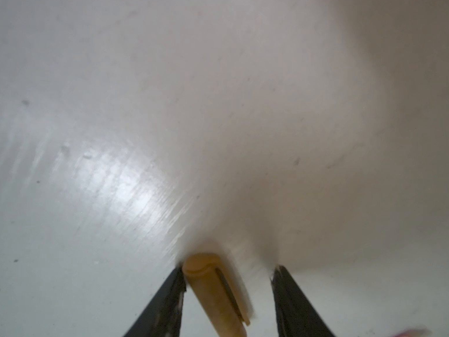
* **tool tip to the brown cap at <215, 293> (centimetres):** 1.0
